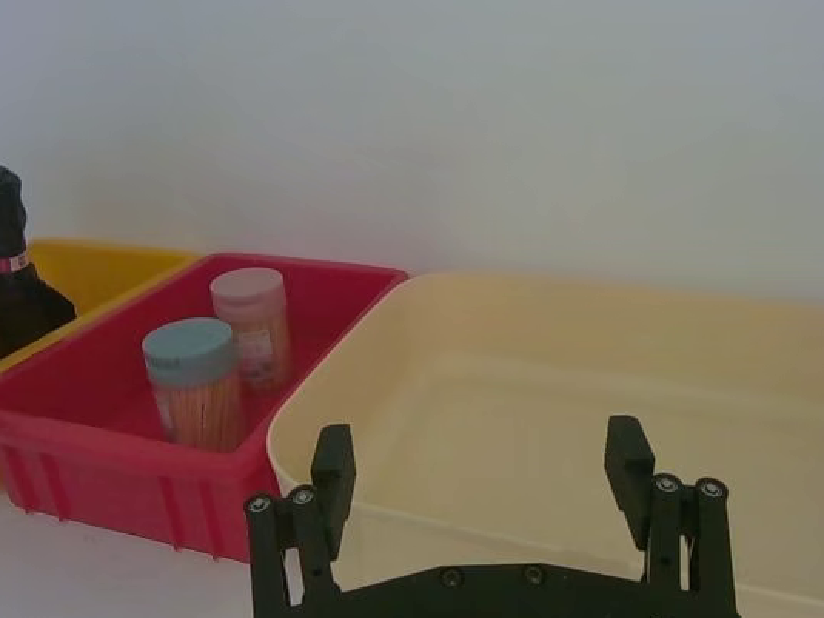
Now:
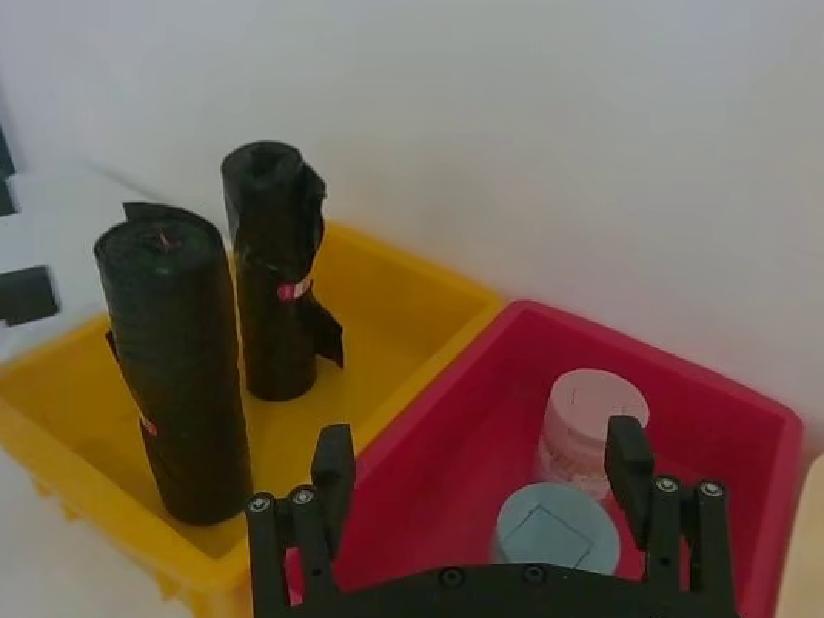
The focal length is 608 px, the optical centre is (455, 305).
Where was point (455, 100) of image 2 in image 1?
[130, 118]
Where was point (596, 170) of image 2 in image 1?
[234, 142]
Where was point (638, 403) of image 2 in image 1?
[273, 277]
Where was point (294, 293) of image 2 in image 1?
[11, 267]
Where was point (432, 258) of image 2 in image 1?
[151, 248]
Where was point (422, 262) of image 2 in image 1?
[140, 248]
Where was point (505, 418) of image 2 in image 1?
hidden
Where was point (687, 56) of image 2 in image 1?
[256, 49]
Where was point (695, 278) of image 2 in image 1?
[318, 200]
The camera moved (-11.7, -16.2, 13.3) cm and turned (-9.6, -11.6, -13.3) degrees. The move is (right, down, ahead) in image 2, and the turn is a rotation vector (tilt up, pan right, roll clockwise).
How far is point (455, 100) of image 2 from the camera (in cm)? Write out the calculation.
In image 1: (130, 118)
Lens distortion: small
Corrected for the turn = (130, 118) rotated by (9.6, 11.6, 13.3) degrees = (317, -38)
Shift in x = 317 - 455 = -138 px
Pixels from centre = 317 - 455 = -138 px
Depth = (focal length * move right - pixels from centre * move ahead) / shift = (608 * (-11.7) - (-138) * 13.3) / (-138) = (-7113.6 - (-1835.4)) / (-138) = -5278.2 / (-138) = 38.2 cm
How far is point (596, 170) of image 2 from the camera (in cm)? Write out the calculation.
In image 1: (234, 142)
Lens distortion: small
Corrected for the turn = (234, 142) rotated by (9.6, 11.6, 13.3) degrees = (410, 3)
Shift in x = 410 - 596 = -186 px
Pixels from centre = 410 - 455 = -45 px
Depth = (focal length * move right - pixels from centre * move ahead) / shift = (608 * (-11.7) - (-45) * 13.3) / (-186) = (-7113.6 - (-598.5)) / (-186) = -6515.1 / (-186) = 35.0 cm
